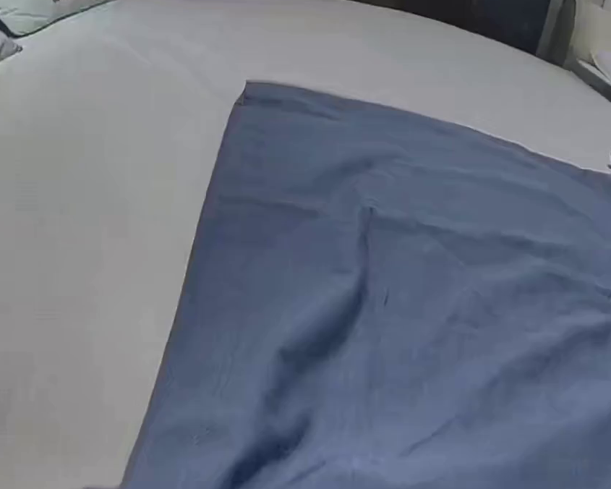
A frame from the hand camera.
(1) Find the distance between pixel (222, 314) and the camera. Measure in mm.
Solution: It's roughly 190mm from the lens.
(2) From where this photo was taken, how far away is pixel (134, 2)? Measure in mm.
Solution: Depth: 839mm.
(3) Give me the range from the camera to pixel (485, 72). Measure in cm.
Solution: Roughly 66.9cm from the viewpoint.
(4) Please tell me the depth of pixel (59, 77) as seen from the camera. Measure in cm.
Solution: Around 39.0cm.
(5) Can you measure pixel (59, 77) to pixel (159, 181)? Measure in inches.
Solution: Estimated: 11.0in.
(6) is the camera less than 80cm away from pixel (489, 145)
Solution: yes
